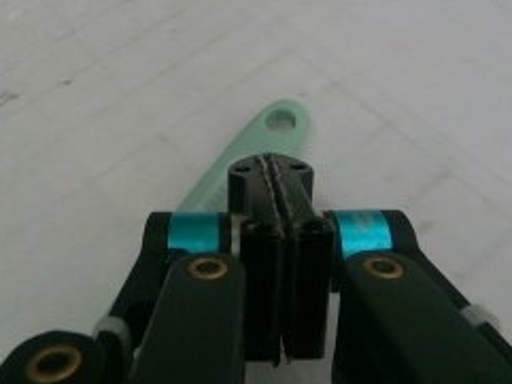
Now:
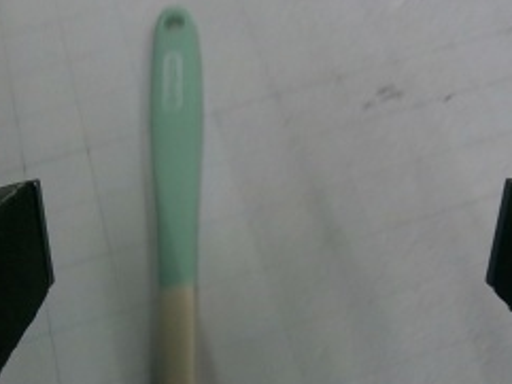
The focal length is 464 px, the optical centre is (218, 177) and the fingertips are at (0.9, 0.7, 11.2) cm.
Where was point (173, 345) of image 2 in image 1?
out of view
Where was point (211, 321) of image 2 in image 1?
out of view
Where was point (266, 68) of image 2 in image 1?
out of view
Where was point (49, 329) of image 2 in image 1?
out of view
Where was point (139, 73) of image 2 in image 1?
out of view
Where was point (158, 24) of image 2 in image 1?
out of view
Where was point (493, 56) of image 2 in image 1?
[115, 25]
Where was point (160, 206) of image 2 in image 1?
out of view
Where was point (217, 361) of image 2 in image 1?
out of view
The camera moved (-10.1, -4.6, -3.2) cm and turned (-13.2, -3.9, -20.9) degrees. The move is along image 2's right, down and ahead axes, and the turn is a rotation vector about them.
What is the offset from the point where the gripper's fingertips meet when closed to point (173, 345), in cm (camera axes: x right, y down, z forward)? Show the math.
In image 1: out of view, so can't triangulate
Depth ≈ 14.0 cm
Right of the camera = (x - centre x) · depth / focal length = (173 - 218) · 14.0 / 464 = -1.4 cm
Down from the camera = (y - centre y) · depth / focal length = (345 - 177) · 14.0 / 464 = 5.1 cm
From the fingertips = (right, down, depth) - fingertips = (-1.4, 5.1, 14.0) - (0.9, 0.7, 11.2) = (-2.3, 4.4, 2.8) cm
Between the fingers? no
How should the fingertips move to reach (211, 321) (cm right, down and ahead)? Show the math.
In image 1: out of view, so can't triangulate
Depth ≈ 14.3 cm
Right of the camera = (x - centre x) · depth / focal length = (211 - 218) · 14.3 / 464 = -0.2 cm
Down from the camera = (y - centre y) · depth / focal length = (321 - 177) · 14.3 / 464 = 4.4 cm
From the fingertips = (right, down, depth) - fingertips = (-0.2, 4.4, 14.3) - (0.9, 0.7, 11.2) = (-1.1, 3.7, 3.1) cm
Between the fingers? no
